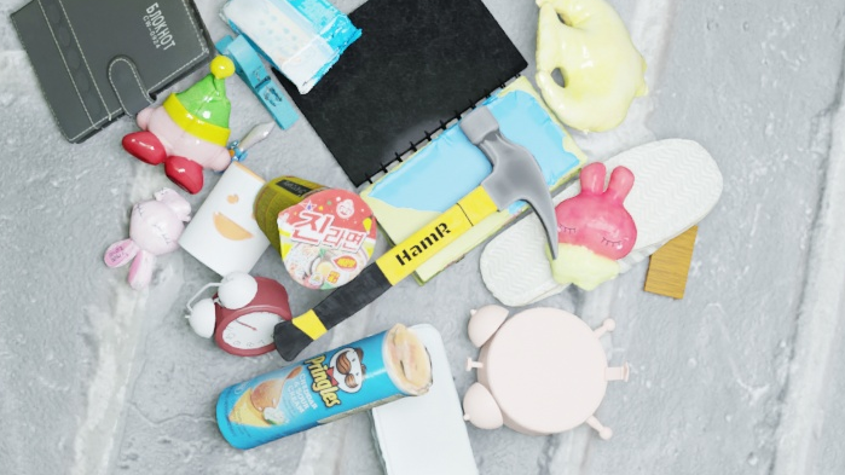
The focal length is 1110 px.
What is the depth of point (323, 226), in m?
1.044
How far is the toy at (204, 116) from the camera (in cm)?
116.7
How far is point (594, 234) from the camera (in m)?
1.117
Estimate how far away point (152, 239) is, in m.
1.157
